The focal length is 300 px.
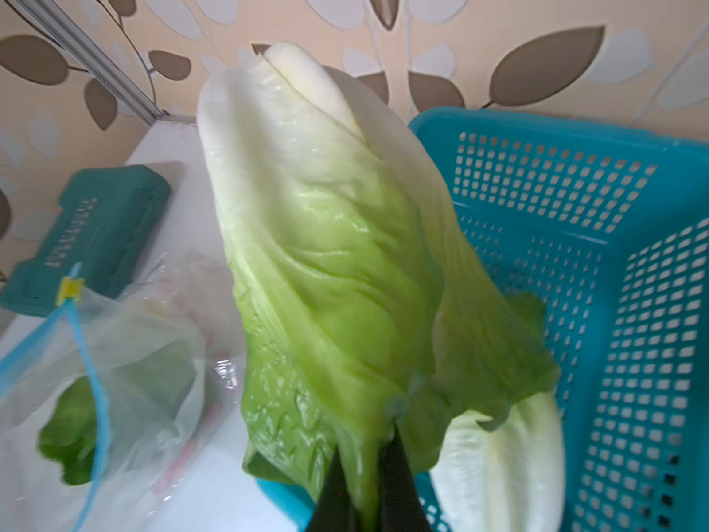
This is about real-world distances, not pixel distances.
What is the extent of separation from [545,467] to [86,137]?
2.880 ft

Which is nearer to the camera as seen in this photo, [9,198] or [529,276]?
[529,276]

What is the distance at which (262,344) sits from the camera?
0.299 ft

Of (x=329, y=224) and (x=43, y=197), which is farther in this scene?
(x=43, y=197)

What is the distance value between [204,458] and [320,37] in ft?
1.633

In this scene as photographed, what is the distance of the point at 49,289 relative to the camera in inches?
18.21

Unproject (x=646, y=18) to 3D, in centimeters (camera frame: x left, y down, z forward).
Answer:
(-26.4, -20.9, 25.6)

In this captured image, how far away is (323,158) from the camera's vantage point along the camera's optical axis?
3.71 inches

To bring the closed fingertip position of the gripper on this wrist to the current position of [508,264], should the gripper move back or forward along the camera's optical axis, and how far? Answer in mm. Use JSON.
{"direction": "forward", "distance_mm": 231}

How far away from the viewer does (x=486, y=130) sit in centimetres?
28.9

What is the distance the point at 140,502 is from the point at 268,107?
0.444m

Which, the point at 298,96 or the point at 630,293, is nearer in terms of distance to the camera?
the point at 298,96

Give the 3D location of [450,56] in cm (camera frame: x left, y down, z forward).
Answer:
(-11.4, -23.0, 34.3)

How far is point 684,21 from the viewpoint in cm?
24.8

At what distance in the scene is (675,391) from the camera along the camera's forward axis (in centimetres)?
20.5

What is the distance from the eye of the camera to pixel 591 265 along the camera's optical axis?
11.97 inches

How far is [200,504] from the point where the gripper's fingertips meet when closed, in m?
0.344

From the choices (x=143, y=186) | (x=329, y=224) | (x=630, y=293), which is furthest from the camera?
(x=143, y=186)

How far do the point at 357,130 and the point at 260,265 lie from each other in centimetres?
5.1

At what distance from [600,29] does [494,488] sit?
15.30 inches

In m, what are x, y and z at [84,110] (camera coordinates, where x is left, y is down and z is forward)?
(0.541, -0.290, 0.607)

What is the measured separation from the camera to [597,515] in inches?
8.95

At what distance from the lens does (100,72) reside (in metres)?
0.599

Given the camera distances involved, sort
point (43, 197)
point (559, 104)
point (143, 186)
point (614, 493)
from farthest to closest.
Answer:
point (43, 197), point (143, 186), point (559, 104), point (614, 493)

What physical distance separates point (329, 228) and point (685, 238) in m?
0.319

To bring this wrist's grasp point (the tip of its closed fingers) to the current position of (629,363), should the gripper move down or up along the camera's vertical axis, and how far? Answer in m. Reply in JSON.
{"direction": "down", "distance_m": 0.029}

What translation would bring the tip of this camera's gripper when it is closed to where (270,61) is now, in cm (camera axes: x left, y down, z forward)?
(3.2, -11.5, 0.7)
